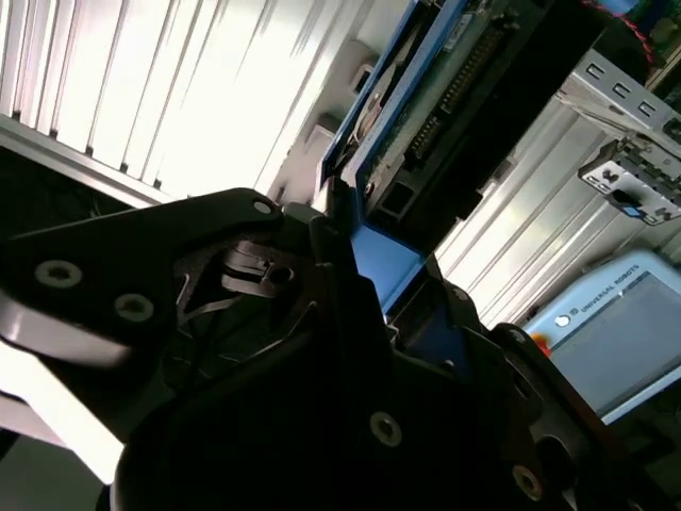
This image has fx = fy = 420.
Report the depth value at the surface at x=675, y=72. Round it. 39 centimeters
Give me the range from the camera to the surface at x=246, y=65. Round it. 42 centimeters
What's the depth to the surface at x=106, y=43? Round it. 41 centimeters
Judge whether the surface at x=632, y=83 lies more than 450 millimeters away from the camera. no
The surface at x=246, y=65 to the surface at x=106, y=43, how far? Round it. 14 centimeters
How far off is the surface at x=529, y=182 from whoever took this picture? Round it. 47 centimeters
